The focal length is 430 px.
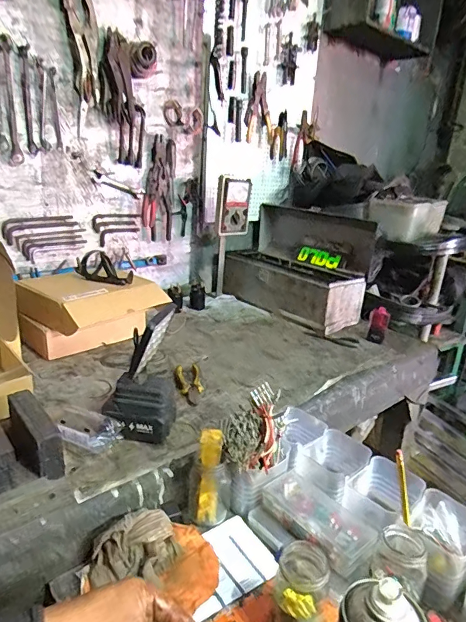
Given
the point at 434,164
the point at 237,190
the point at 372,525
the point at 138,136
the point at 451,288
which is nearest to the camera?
the point at 372,525

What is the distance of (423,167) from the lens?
207.4 centimetres

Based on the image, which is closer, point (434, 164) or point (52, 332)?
point (52, 332)

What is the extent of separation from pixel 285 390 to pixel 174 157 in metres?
0.778

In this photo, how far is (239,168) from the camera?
1486 mm

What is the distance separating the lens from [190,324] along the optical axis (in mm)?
1246

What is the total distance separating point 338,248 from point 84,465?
3.682 feet

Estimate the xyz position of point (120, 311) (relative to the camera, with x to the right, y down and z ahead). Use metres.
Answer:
(-0.259, 0.002, 0.991)

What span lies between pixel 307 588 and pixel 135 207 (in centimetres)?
105.1

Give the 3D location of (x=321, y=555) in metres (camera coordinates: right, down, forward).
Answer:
(0.100, 0.277, 0.486)

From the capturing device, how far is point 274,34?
1.378 m

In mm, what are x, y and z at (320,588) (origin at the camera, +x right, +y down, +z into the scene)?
(94, 299, 462)

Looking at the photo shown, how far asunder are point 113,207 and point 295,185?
747 millimetres

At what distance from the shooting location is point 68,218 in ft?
3.704

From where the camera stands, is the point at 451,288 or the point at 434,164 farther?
the point at 434,164

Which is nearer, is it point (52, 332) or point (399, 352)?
point (52, 332)

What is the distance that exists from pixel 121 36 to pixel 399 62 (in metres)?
1.388

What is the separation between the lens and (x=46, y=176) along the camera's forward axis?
1.078 metres

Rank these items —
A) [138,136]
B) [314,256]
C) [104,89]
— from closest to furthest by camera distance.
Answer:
[104,89], [138,136], [314,256]

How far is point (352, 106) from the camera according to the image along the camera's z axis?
1.885 m

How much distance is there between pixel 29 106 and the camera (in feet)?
3.197

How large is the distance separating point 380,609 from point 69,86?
3.772 ft

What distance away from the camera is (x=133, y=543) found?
0.555m
